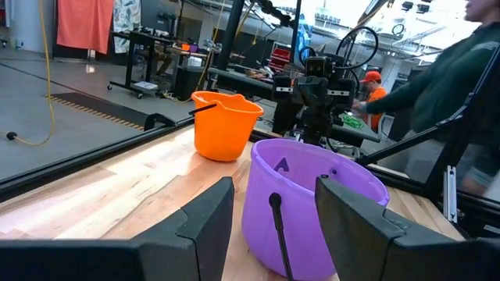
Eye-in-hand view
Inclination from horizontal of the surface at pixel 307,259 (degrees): 83
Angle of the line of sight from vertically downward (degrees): 71
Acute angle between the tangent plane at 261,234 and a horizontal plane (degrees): 83
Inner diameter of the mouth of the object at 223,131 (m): 0.155
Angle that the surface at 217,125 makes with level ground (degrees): 77
